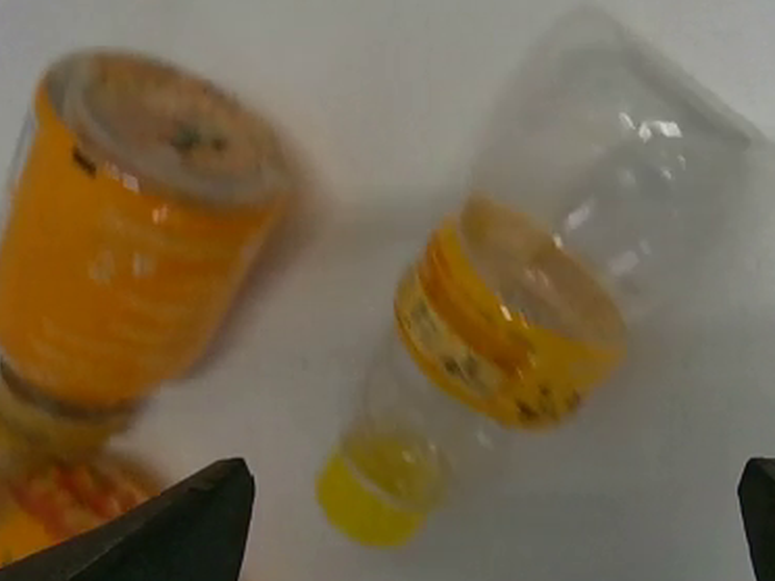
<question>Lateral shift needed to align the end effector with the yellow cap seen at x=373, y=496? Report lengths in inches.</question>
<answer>Left by 1.3 in</answer>
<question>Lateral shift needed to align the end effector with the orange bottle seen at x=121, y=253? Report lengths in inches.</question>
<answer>Left by 3.6 in</answer>
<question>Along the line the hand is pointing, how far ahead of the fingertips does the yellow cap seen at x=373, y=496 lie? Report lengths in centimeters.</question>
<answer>Roughly 3.7 cm</answer>
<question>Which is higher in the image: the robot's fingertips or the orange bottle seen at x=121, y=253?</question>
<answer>The orange bottle seen at x=121, y=253</answer>
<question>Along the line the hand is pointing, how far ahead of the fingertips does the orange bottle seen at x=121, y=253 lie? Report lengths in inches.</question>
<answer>Roughly 2.7 in</answer>
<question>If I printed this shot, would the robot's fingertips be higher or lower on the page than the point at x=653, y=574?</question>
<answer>Higher</answer>
